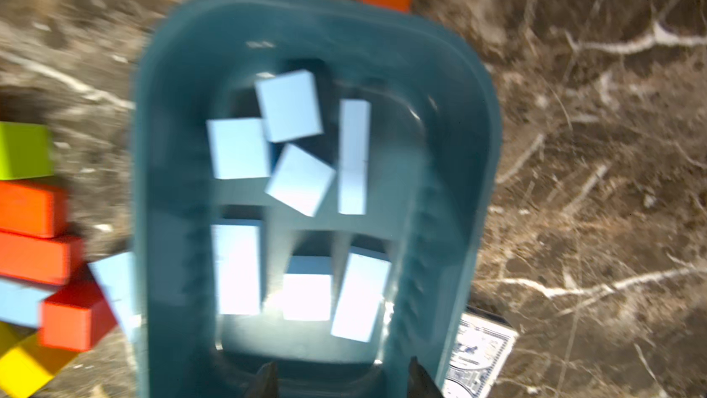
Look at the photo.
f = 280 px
1. How far ahead of the fingertips is the blue block near x=285, y=93, measured along the gripper's pointing direction? Roughly is fine. Tell me briefly.
0.10 m more.
2. How far ahead of the fingertips is the orange block near x=17, y=256, measured along the gripper's pointing direction? Roughly is fine. Tell me briefly.
0.09 m more.
3. How far ahead of the fingertips is the red-orange block near x=78, y=319, measured along the gripper's pointing direction? Roughly is fine. Tell me briefly.
0.07 m more.
4. Determine if the red-orange block near x=78, y=319 is positioned left of the end effector. Answer yes or no.
yes
5. Relative to my fingertips, how far to the side is the blue block near x=285, y=93? Roughly is fine. Tell me briefly.
My estimate is 0.03 m to the left.
6. What lateral offset do the fingertips have to make up to be aligned with the orange block near x=17, y=256? Roughly is fine. Tell me briefly.
0.21 m to the left to line up with the orange block near x=17, y=256.
